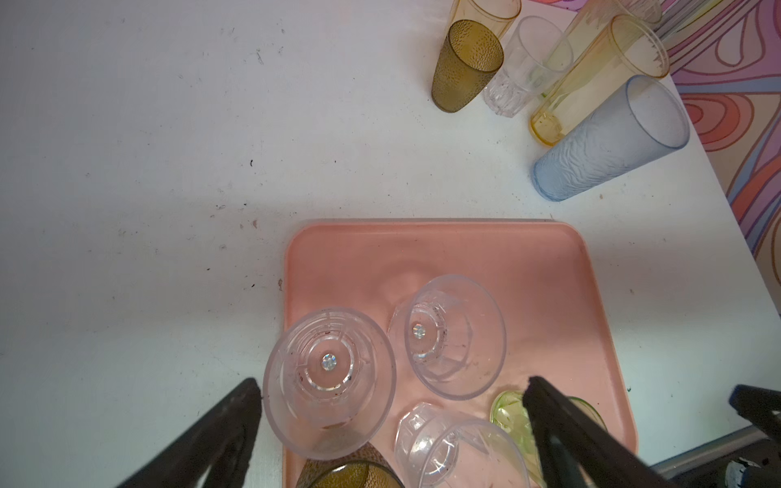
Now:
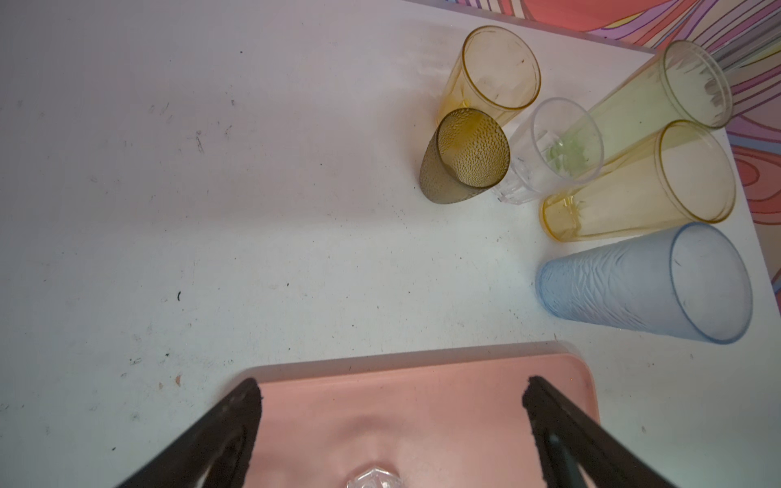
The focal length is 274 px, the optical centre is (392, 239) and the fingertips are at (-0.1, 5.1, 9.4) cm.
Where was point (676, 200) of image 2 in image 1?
[626, 60]
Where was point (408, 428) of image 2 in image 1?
[440, 271]
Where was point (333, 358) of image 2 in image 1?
[375, 217]
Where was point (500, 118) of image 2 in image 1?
[495, 29]
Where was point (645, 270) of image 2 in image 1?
[612, 113]
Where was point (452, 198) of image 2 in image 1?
[461, 95]
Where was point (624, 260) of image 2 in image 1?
[596, 116]
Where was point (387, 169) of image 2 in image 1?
[405, 85]
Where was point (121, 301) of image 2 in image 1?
[207, 163]
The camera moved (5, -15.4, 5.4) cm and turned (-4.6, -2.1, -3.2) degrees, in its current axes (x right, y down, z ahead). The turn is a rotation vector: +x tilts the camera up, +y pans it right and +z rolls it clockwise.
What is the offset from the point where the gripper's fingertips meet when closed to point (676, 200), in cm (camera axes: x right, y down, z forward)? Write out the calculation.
Match in image 1: (626, 60)
Lens distortion: small, but non-square pixels can throw off triangulation
Depth by eye ≈ 20.6 cm
Right of the camera = (x - centre x) × depth / focal length = (676 - 392) × 20.6 / 274 = 21.4 cm
Down from the camera = (y - centre y) × depth / focal length = (200 - 239) × 20.6 / 274 = -2.9 cm
From the fingertips = (right, down, depth) - fingertips = (21.4, -2.9, 20.6) - (-0.1, 5.1, 9.4) = (21.5, -8.0, 11.2) cm
Between the fingers? no
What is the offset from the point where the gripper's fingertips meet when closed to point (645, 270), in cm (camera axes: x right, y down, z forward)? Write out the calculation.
Match in image 1: (612, 113)
Lens distortion: small
Without the rotation = (612, 113) rotated by (4.6, 2.1, 3.2) degrees = (646, 95)
Shift in y = 95 - 270 = -175 px
Pixels from centre = 95 - 239 = -144 px
Depth = (focal length × move down - pixels from centre × move ahead) / shift = (274 × (-15.4) - (-144) × 5.4) / (-175) = (-4219.6 - (-777.6)) / (-175) = -3442 / (-175) = 19.7 cm
Right of the camera = (x - centre x) × depth / focal length = (645 - 392) × 19.7 / 274 = 18.2 cm
Down from the camera = (y - centre y) × depth / focal length = (270 - 239) × 19.7 / 274 = 2.2 cm
From the fingertips = (right, down, depth) - fingertips = (18.2, 2.2, 19.7) - (-0.1, 5.1, 9.4) = (18.3, -2.9, 10.3) cm
Between the fingers? no
